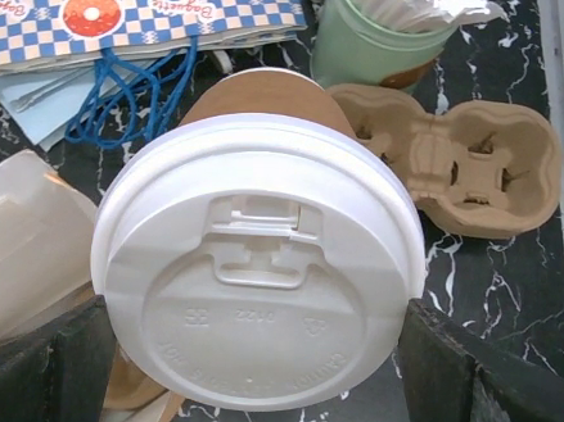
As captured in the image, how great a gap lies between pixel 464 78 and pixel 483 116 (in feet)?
0.370

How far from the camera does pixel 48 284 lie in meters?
0.262

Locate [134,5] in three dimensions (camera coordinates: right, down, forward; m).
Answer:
(-0.124, -0.171, 0.475)

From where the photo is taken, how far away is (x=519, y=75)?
1.856 ft

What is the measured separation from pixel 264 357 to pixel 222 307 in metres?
0.020

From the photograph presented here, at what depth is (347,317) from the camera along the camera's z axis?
0.460 feet

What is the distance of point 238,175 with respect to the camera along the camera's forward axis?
122 millimetres

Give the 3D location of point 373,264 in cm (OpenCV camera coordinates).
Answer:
(2.1, 1.3, 12.9)

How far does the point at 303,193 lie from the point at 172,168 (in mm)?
31

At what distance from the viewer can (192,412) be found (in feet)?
1.574

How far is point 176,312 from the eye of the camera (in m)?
0.139

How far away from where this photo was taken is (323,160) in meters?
0.126

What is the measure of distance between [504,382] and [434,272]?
447mm

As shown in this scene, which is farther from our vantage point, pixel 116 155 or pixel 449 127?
pixel 116 155

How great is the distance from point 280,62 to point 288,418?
0.336 meters

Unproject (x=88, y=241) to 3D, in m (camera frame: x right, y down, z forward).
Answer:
(-0.090, 0.015, 0.258)

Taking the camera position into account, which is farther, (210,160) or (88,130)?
(88,130)

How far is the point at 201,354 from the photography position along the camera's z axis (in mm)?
147

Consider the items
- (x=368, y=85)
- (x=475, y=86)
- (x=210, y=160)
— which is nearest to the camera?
(x=210, y=160)

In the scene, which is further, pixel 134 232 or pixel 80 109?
pixel 80 109

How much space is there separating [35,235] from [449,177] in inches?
13.17

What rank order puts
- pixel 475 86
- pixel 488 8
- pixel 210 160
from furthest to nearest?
1. pixel 475 86
2. pixel 488 8
3. pixel 210 160

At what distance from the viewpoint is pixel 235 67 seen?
0.548 m
